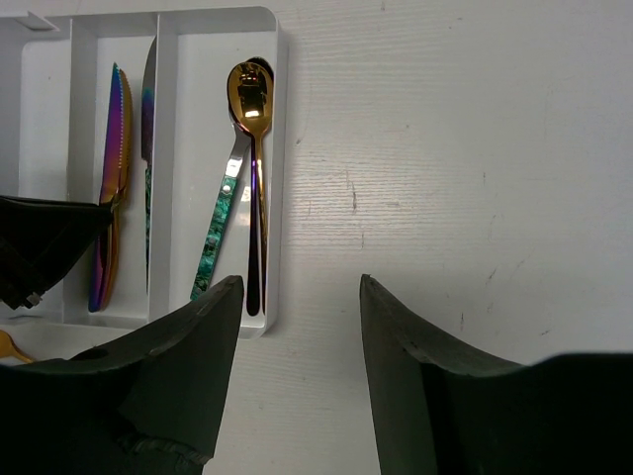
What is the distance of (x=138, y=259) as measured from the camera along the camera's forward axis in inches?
13.85

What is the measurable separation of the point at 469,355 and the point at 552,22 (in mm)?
336

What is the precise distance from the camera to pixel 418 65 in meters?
0.32

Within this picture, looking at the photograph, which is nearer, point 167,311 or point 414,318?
point 414,318

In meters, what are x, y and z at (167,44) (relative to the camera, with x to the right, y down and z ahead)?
(-0.129, -0.173, 0.332)

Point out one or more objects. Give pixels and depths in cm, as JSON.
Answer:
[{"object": "teal-handled spoon", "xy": [218, 233], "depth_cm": 33.1}, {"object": "gold spoon", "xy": [249, 95], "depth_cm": 31.0}]

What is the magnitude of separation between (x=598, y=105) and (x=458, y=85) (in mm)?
107

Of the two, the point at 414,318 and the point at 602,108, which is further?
the point at 602,108

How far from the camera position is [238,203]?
33.7 cm

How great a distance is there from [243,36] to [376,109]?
0.438ft

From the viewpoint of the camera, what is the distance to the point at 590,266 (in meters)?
0.30

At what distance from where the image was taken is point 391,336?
91 millimetres

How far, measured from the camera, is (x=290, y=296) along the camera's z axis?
335mm

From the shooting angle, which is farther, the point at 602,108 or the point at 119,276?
the point at 119,276

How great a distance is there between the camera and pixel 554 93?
301 mm

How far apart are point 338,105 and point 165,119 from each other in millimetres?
152

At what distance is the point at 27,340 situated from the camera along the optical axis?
37.5 centimetres

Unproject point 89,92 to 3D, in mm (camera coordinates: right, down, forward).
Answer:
(-207, -137, 348)
